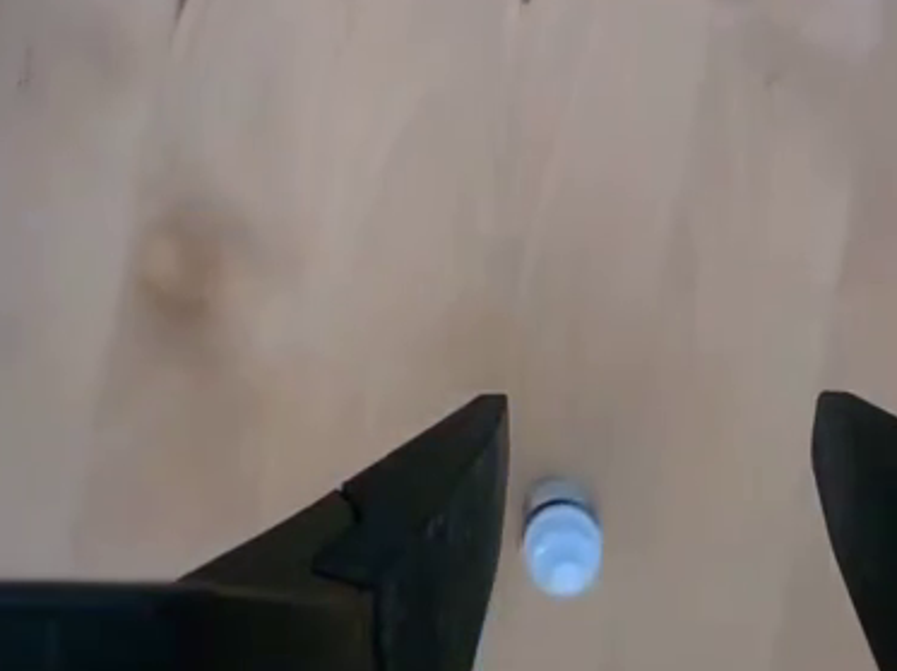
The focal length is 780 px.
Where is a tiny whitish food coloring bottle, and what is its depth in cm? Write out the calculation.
Position in the image: (559, 537)
Endpoints: (523, 538), (602, 538)
Span in pixels = 602 - 523 = 79 px
Physical span: about 1.9 cm
Depth = focal length * physical span / span in pixels = 780 * 1.9 / 79 = 18.8 cm
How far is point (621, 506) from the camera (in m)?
0.220
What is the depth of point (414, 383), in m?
0.216
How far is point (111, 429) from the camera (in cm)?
20.5
